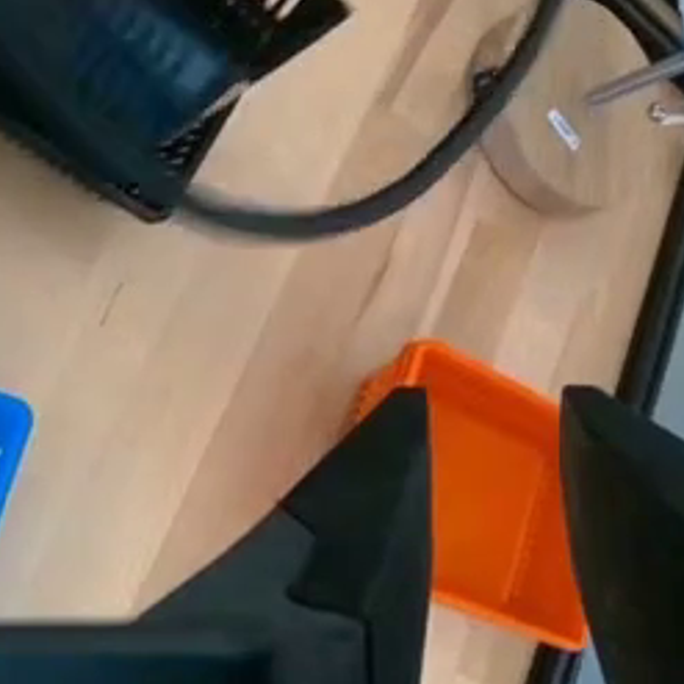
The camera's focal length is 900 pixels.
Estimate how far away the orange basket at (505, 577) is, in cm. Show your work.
Physical span ≈ 18.0 cm
Opposite edges: (425, 343), (560, 646)
Apparent span = √((560 − 425)² + (646 − 343)²) = 332 px
Distance = focal length × physical span ÷ apparent span = 900 × 18.0 ÷ 332 = 48.8 cm
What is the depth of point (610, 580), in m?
0.087
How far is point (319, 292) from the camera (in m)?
0.494
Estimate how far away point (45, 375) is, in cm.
40.8
